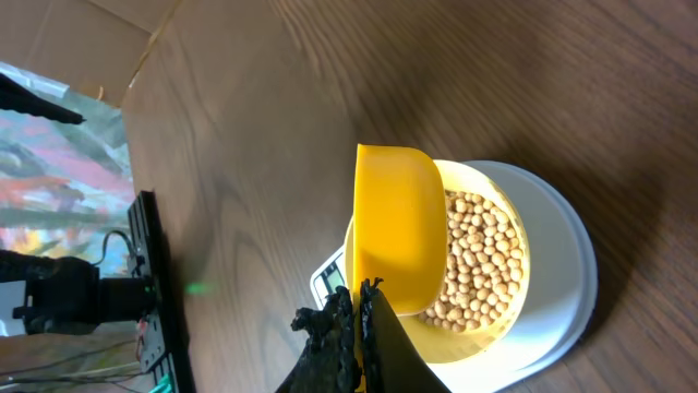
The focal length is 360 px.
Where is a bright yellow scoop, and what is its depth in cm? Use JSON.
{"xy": [398, 187], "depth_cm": 11.9}
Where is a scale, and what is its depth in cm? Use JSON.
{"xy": [549, 326], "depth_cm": 20.2}
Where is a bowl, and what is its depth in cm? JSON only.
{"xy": [444, 345], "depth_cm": 21.3}
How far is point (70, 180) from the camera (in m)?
0.96
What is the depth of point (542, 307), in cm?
20.5
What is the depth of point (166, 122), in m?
0.67
